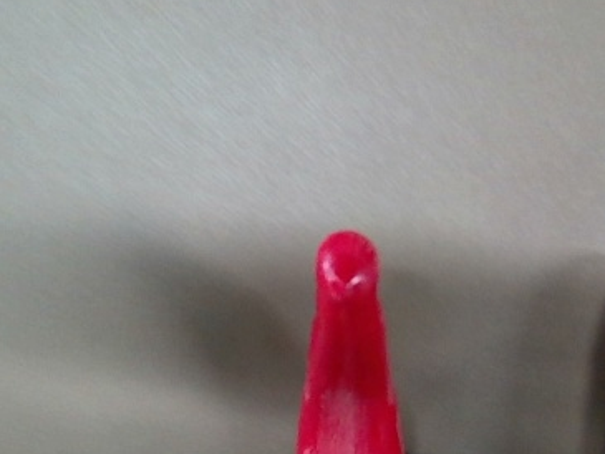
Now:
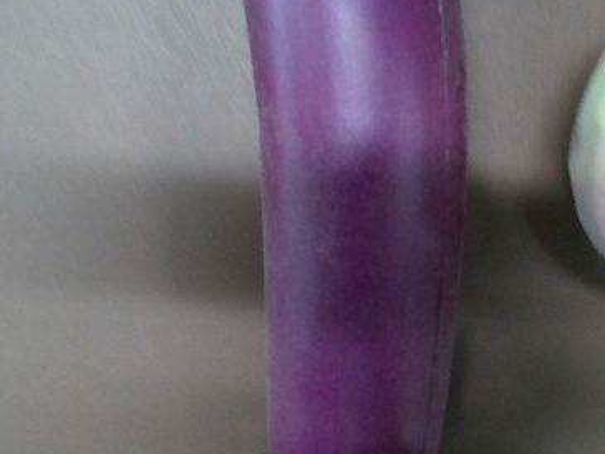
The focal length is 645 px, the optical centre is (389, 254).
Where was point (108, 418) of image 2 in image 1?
out of view
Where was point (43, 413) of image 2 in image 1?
out of view
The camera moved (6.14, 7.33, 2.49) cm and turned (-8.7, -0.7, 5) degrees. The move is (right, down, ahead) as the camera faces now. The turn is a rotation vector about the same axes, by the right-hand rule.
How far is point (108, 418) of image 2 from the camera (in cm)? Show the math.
Match in image 1: out of view, so can't triangulate
Estimated depth ≈ 15.8 cm
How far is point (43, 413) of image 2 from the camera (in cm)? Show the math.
Match in image 1: out of view, so can't triangulate
Estimated depth ≈ 15.6 cm
